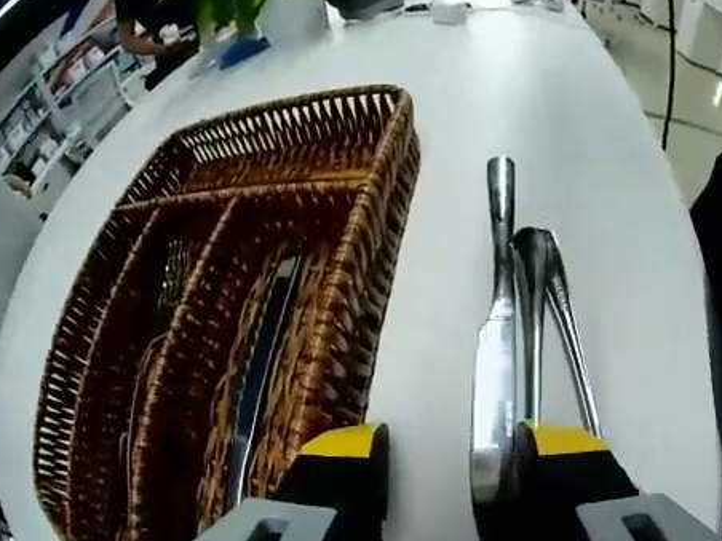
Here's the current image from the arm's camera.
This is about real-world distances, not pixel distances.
[INFO] the spot at [551, 465] → the spot at [690, 345] length: 4.7 inches
[INFO] measured depth of the spot at [377, 141]: 9.3 inches
[INFO] the spot at [630, 219] depth (from camera): 6.0 inches
[INFO] measured depth of the spot at [551, 465]: 2.6 inches
[INFO] farther from lens, the spot at [690, 345] or the spot at [671, 146]: the spot at [671, 146]
[INFO] range to the spot at [634, 399]: 4.1 inches
[INFO] the spot at [377, 141]–the spot at [671, 146] distance: 68.0 inches
[INFO] depth at the spot at [374, 418]: 5.5 inches
